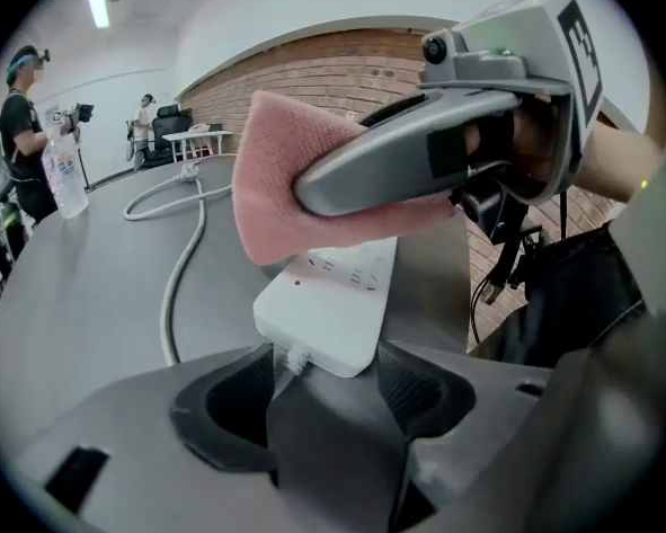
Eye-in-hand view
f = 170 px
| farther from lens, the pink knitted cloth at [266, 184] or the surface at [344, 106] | The surface at [344, 106] |
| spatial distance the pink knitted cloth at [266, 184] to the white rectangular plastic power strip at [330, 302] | 3.5 in |
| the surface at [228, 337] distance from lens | 4.3 in |
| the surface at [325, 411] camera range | 3.5 in |
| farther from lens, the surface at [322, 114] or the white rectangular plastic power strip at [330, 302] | The white rectangular plastic power strip at [330, 302] |
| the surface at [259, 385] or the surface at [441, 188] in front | The surface at [259, 385] |
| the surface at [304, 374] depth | 4.1 in |
